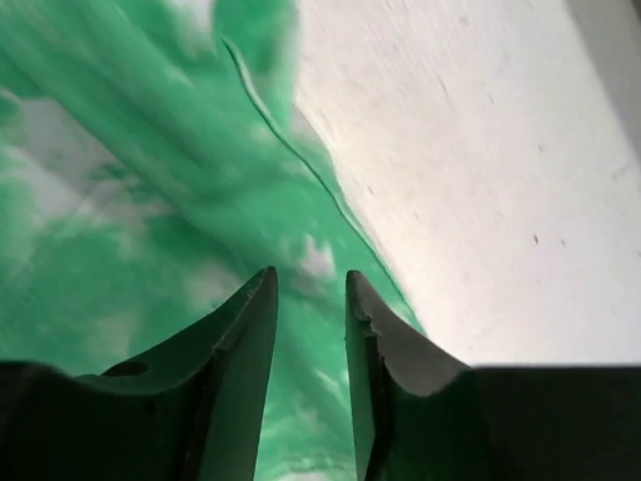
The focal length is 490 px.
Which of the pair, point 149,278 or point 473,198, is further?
point 473,198

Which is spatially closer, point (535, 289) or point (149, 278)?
point (149, 278)

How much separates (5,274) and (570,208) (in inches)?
10.86

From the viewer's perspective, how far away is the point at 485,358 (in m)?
0.29

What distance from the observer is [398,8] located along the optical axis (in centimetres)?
21.1

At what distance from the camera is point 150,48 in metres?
0.15

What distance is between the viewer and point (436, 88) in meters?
0.23

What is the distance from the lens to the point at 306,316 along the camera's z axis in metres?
0.20

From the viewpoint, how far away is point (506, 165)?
25.4 centimetres

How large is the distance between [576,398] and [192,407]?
0.151ft

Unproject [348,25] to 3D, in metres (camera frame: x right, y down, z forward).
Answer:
(0.012, -0.091, 0.206)

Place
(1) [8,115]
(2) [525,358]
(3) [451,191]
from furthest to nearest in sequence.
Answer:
(2) [525,358] > (3) [451,191] > (1) [8,115]

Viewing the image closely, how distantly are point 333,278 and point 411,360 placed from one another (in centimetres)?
11.4

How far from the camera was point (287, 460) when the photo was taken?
0.22m

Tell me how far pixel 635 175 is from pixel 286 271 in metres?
0.23

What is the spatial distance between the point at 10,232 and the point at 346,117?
137 millimetres

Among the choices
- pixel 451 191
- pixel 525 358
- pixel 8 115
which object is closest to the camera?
pixel 8 115

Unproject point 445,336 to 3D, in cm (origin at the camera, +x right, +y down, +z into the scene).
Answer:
(6.9, 5.3, 27.1)

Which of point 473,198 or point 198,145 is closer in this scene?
point 198,145

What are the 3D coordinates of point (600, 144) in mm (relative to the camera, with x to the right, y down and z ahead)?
(159, -54, 271)

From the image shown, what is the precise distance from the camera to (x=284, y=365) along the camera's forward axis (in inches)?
7.96

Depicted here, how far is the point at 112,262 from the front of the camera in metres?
0.18
